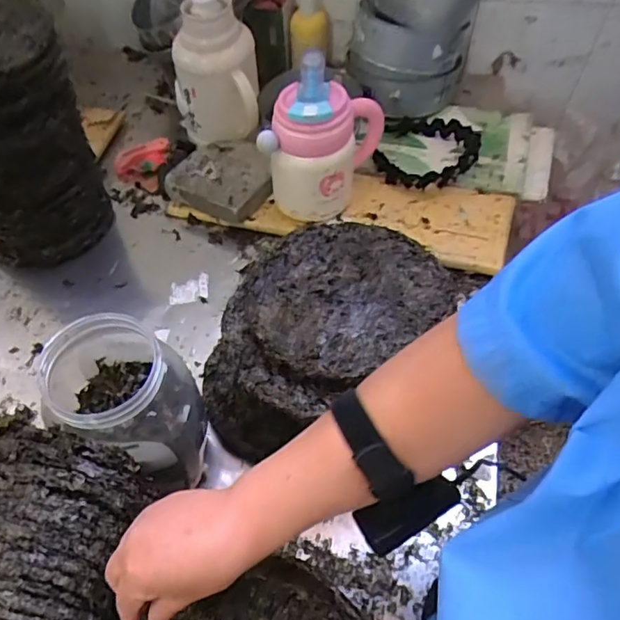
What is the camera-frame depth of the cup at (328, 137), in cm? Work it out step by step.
Edges: (345, 88), (280, 212)
Physical span across the view ≈ 19.1 cm
Apparent span = √((345 - 280)² + (212 - 88)²) = 140 px
Focal length ≈ 550 px
Depth = focal length · physical span / apparent span = 550 · 19.1 / 140 = 75.0 cm
